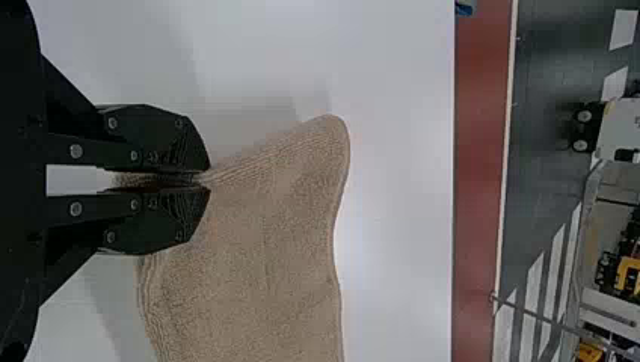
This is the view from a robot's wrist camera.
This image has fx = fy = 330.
Report the depth value at pixel (492, 107). Reply in plain English.
Estimated at 2.47 m.

I'd like to know the distance between pixel (504, 82) and pixel (619, 169). Reply in plain English.
I'd say 6.14 m.

Pick the nearer of pixel (486, 227) and pixel (619, 169). Reply in plain English.
pixel (486, 227)

